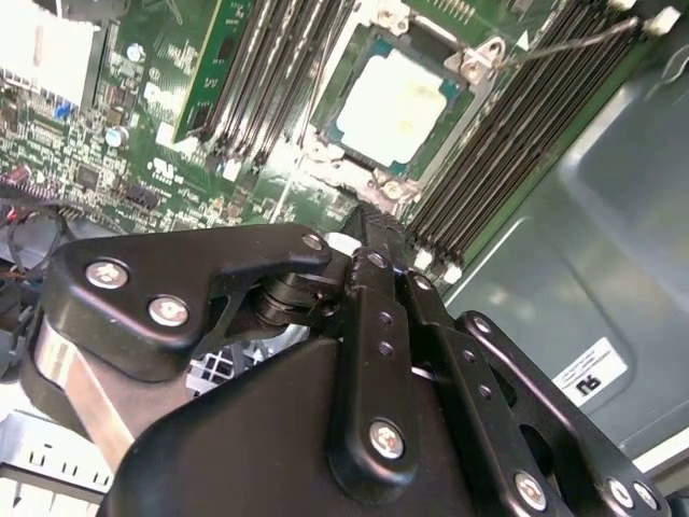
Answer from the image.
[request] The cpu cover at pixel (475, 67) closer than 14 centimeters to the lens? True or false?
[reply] False.
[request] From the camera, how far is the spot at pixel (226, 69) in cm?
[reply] 19.7
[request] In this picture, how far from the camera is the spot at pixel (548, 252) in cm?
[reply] 20.4
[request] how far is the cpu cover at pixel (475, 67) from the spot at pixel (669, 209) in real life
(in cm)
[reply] 10.0
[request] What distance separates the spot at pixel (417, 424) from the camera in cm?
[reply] 6.8
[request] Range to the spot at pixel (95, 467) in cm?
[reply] 25.5
